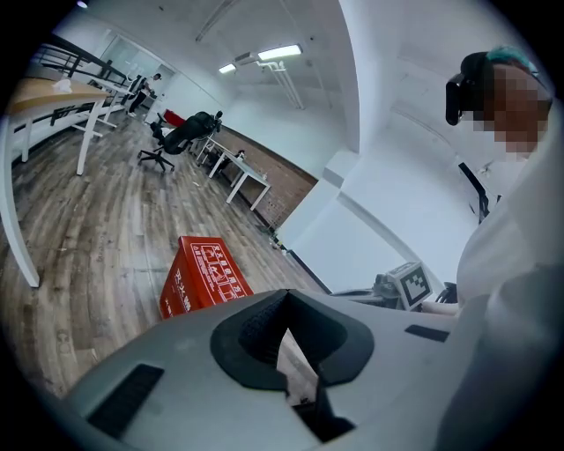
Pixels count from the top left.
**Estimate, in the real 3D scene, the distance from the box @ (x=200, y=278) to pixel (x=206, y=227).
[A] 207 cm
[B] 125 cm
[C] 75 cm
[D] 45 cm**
[B] 125 cm

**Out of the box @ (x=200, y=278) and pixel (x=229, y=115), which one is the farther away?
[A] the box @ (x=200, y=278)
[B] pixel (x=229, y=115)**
[B] pixel (x=229, y=115)

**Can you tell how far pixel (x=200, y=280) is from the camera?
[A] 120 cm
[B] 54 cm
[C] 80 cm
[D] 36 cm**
[D] 36 cm

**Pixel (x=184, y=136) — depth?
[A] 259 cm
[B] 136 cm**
[B] 136 cm

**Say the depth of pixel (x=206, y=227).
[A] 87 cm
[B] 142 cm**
[B] 142 cm

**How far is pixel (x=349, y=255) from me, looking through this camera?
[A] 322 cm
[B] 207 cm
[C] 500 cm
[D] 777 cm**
[B] 207 cm

